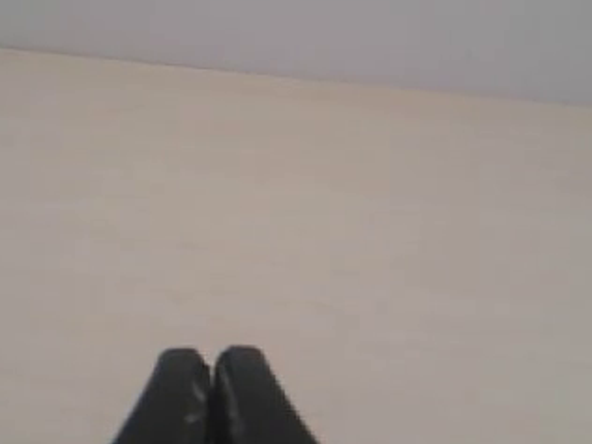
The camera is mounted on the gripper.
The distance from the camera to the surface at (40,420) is 38 cm.
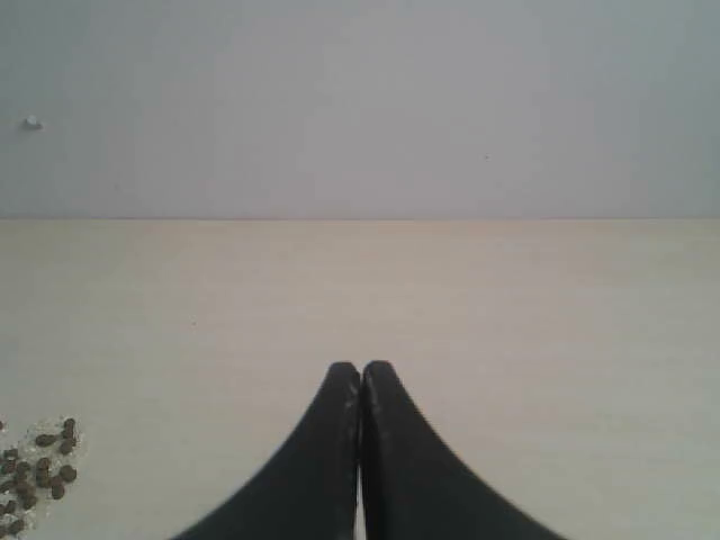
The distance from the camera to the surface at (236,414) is 40 cm.
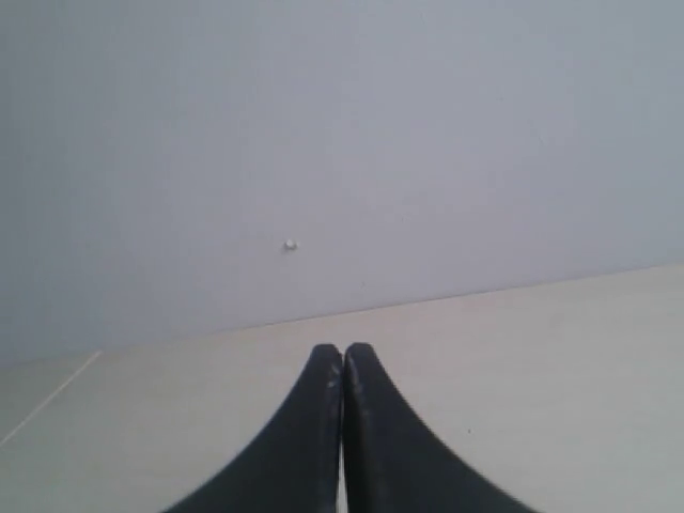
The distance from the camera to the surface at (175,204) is 81 cm.
